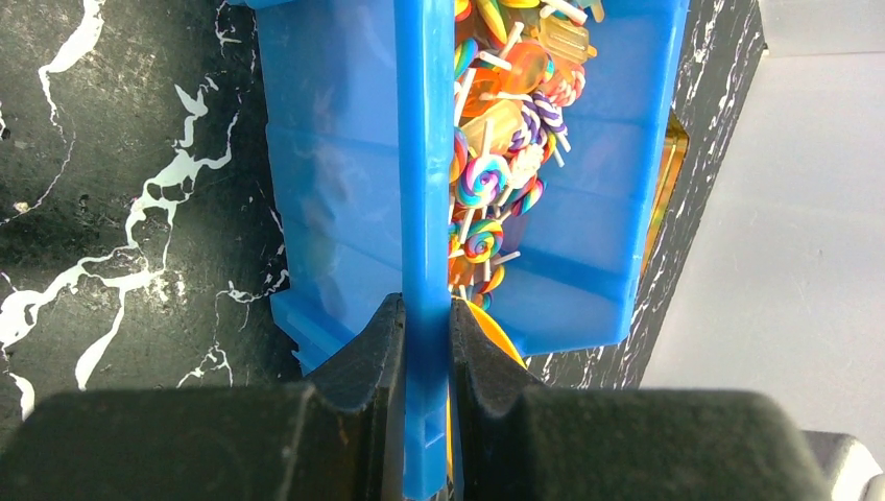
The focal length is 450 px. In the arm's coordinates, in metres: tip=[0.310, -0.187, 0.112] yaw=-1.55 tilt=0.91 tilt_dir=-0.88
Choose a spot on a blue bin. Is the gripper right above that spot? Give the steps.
Blue bin: pixel (360, 114)
Going straight down, the gripper lands at: (284, 241)
Gap right in the image: about -0.008 m (measured in the arm's xy plane; from this camera angle, the point appears right of the landing spot)
Gap up in the image: about 0.060 m
Image right, in the arm's axes = (cos(yaw), sin(yaw)) = (cos(-1.55), sin(-1.55)) = (0.021, -1.000)
Image up, in the arm's axes = (-sin(yaw), cos(yaw)) = (1.000, 0.021)
Move = gap right * image right + gap up * image up = -0.008 * (0.021, -1.000) + 0.060 * (1.000, 0.021) = (0.060, 0.009) m
Target = tip + move = (0.310, -0.187) + (0.060, 0.009) = (0.370, -0.178) m
Distance to move = sqrt(0.060^2 + 0.009^2) = 0.061 m
Lined up (within 0.02 m)? 0.061 >= 0.02, so no
